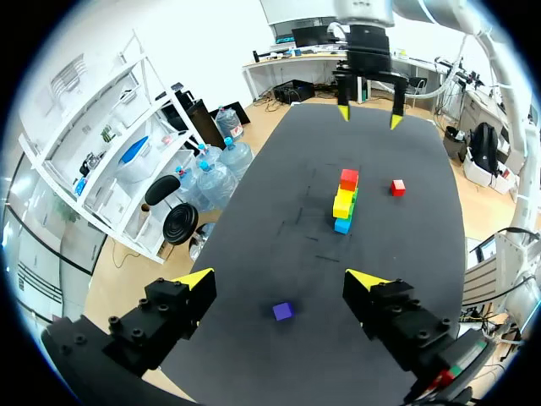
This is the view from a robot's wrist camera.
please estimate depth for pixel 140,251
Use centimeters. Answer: about 111.7 cm
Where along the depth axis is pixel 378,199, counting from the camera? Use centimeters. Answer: about 39.7 cm
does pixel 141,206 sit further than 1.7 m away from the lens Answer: no
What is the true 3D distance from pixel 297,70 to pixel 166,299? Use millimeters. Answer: about 3425 mm
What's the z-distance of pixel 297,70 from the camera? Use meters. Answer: about 2.445 m
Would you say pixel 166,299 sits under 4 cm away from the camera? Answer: no
